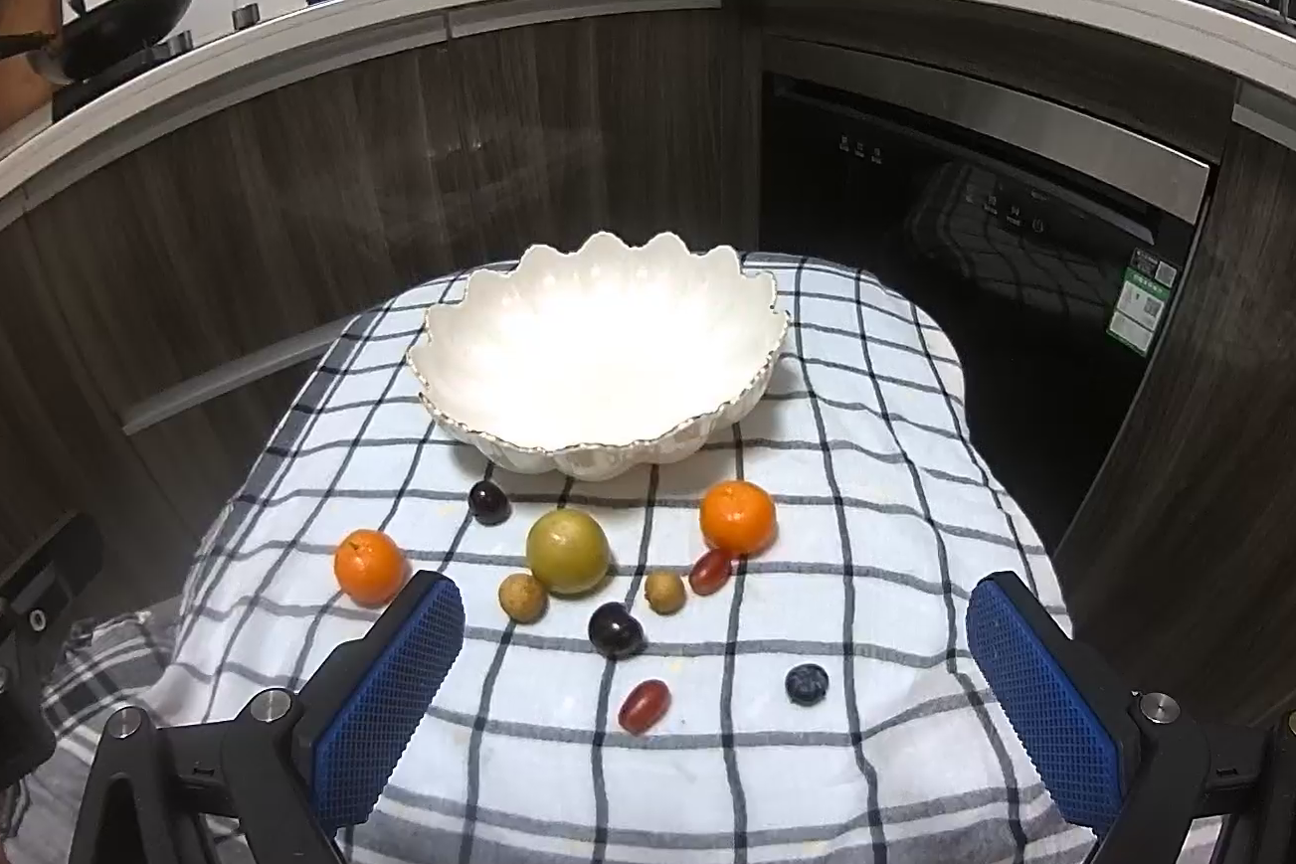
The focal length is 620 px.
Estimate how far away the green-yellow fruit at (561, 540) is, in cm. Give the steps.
True span ~ 5.1 cm
Opposite edges: (547, 512), (588, 594)
Span in pixels = sqrt((588 - 547)**2 + (594 - 512)**2) = 92 px
Distance from the camera = focal length * true span / span in pixels = 620 * 5.1 / 92 = 34.4 cm
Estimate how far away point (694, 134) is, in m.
0.797
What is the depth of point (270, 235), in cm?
56.2
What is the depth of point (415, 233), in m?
0.671
